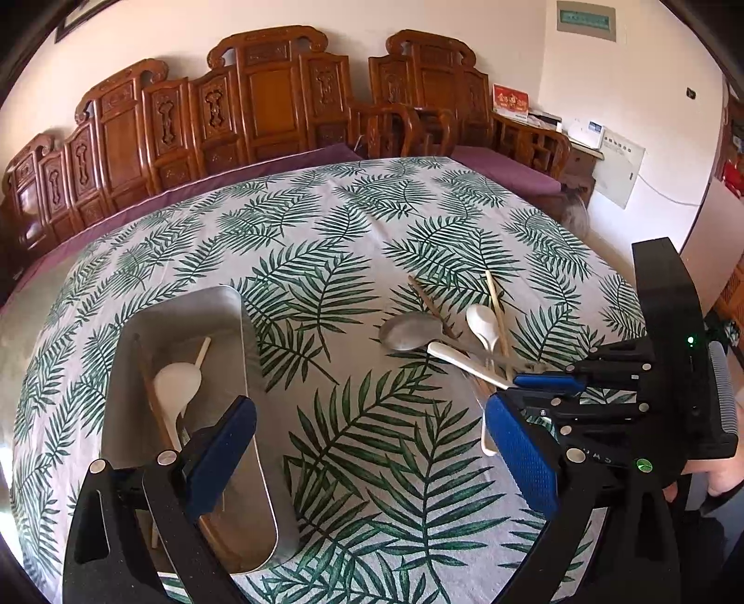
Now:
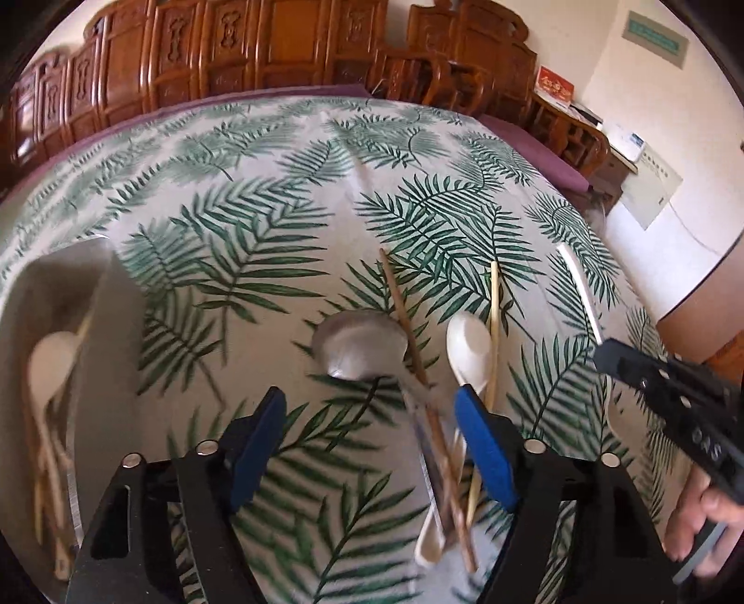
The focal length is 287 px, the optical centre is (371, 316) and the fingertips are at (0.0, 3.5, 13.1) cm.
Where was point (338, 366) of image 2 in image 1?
[404, 344]
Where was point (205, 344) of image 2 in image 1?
[311, 350]
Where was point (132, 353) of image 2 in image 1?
[258, 364]
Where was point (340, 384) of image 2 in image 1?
[407, 356]
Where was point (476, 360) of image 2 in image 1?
[489, 326]
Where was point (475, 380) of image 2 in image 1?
[491, 338]
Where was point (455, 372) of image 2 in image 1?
[478, 336]
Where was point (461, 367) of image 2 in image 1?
[480, 332]
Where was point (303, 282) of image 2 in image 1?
[365, 304]
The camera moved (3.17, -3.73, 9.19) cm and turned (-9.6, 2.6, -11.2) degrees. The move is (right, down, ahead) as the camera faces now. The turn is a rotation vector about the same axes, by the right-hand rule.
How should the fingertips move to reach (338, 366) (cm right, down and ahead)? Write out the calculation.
Same point in image 1: (404, 344)
Lens distortion: small
Corrected for the turn = (404, 344) rotated by (9.6, -2.6, 11.2) degrees = (389, 301)
Disparity in y = 301 - 366 = -65 px
Pixels from centre = 301 - 316 = -15 px
Depth = (focal length * move down - pixels from centre * move ahead) / disparity = (287 * (-3.73) - (-15) * 9.19) / (-65) = (-1070.51 - (-137.85)) / (-65) = -932.66 / (-65) = 14.3 cm
Right of the camera = (x - centre x) * depth / focal length = (338 - 371) * 14.3 / 287 = -1.6 cm
Down from the camera = (y - centre y) * depth / focal length = (366 - 316) * 14.3 / 287 = 2.5 cm
From the fingertips = (right, down, depth) - fingertips = (-1.6, 2.5, 14.3) - (0.0, 3.5, 13.1) = (-1.6, -1.0, 1.2) cm
Between the fingers? maybe
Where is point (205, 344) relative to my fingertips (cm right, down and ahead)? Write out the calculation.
Same point in image 1: (311, 350)
Lens distortion: too large to triangulate
Depth by eye ~ 14.0 cm
Right of the camera ~ -9.3 cm
Down from the camera ~ 1.6 cm
From the fingertips = (right, down, depth) - fingertips = (-9.3, 1.6, 14.0) - (0.0, 3.5, 13.1) = (-9.3, -1.9, 0.9) cm
Between the fingers? no
